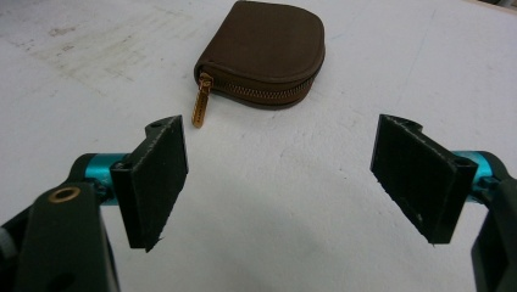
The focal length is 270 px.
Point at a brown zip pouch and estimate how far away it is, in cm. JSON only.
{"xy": [265, 51], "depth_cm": 18.8}
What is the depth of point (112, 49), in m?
0.227
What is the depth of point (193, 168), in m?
0.158
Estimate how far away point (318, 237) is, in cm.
13.7
